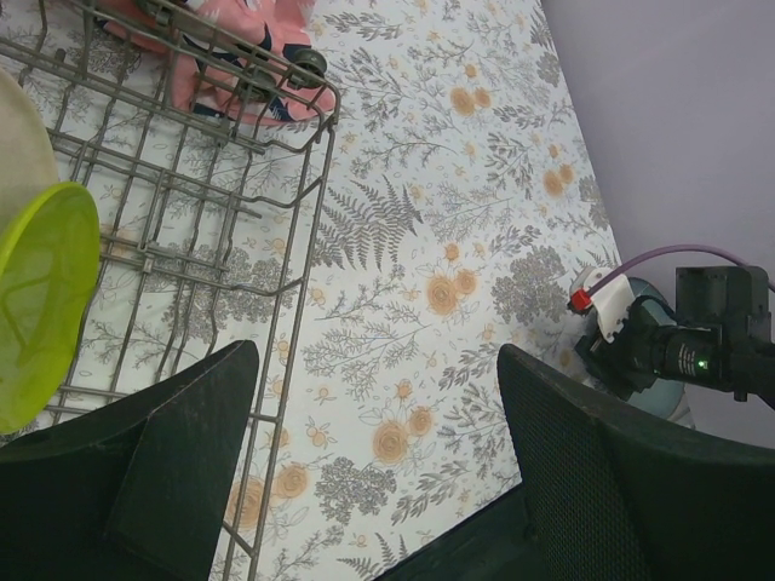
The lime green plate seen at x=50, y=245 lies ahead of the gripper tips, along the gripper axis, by 14.2 centimeters.
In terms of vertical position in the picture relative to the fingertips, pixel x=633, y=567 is further down.
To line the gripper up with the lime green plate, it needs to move 21.7 centimeters to the left.
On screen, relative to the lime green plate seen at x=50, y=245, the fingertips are lower.
